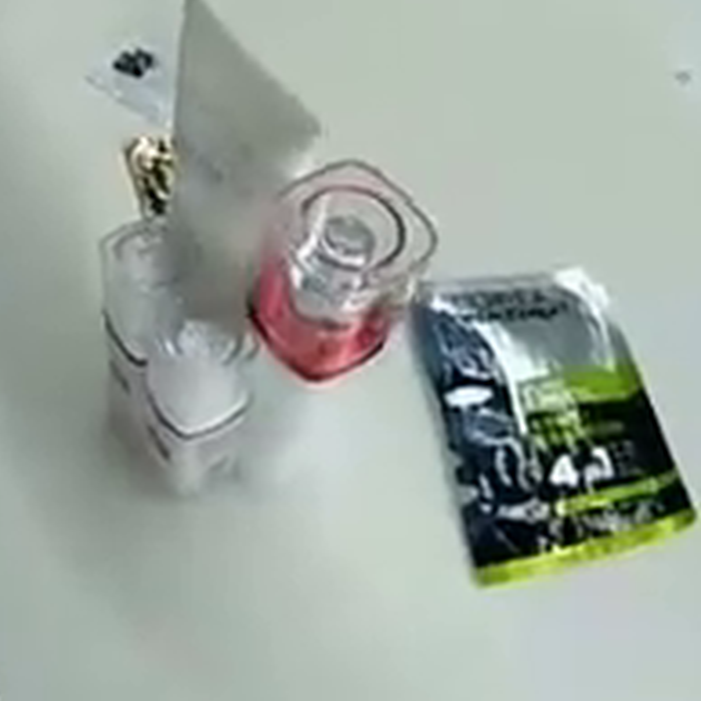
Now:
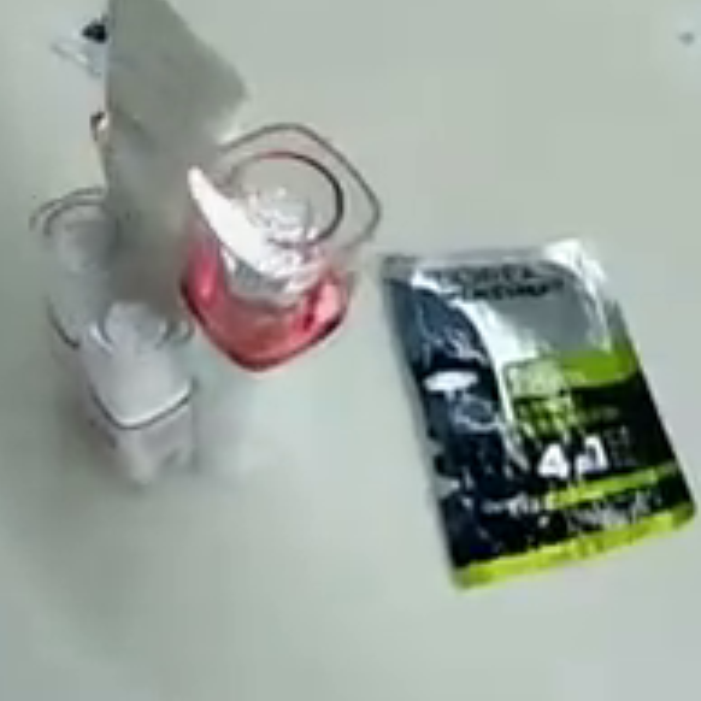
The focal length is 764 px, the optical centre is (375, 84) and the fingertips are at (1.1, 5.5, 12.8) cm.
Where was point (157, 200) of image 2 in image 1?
[223, 227]
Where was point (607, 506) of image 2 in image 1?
[613, 512]
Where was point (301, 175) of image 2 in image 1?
[365, 207]
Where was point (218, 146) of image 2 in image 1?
[290, 180]
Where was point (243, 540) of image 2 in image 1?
[281, 544]
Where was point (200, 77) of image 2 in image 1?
[272, 117]
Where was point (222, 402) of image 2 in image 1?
[274, 414]
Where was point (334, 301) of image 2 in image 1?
[389, 320]
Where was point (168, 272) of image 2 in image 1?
[236, 292]
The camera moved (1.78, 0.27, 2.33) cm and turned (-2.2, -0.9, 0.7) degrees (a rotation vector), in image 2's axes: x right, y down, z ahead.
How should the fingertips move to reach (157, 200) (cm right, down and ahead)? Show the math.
In image 1: (223, 227)
Lens distortion: small
With the camera's turn undone = (223, 227) rotated by (2.2, 0.9, -0.7) degrees = (238, 198)
Disparity in x = 238 − 157 = 81 px
Pixels from centre = 238 − 375 = -137 px
Depth = (focal length × move right − pixels from centre × move ahead) ÷ disparity = (764 × 1.78 − (-137) × 2.33) ÷ 81 = (1359.92 − (-319.21)) ÷ 81 = 1679.13 ÷ 81 = 20.7 cm
Right of the camera ≈ -6.1 cm
Down from the camera ≈ 3.3 cm
Offset = (right, down, depth) − fingertips = (-6.1, 3.3, 20.7) − (1.1, 5.5, 12.8) = (-7.2, -2.2, 7.9) cm
Between the fingers? no
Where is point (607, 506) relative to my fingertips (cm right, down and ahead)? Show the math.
In image 1: (613, 512)
Lens distortion: too large to triangulate
Depth by eye ≈ 28.3 cm
Right of the camera ≈ 10.0 cm
Down from the camera ≈ 18.3 cm
Offset = (right, down, depth) − fingertips = (10.0, 18.3, 28.3) − (1.1, 5.5, 12.8) = (8.9, 12.8, 15.5) cm
Between the fingers? no
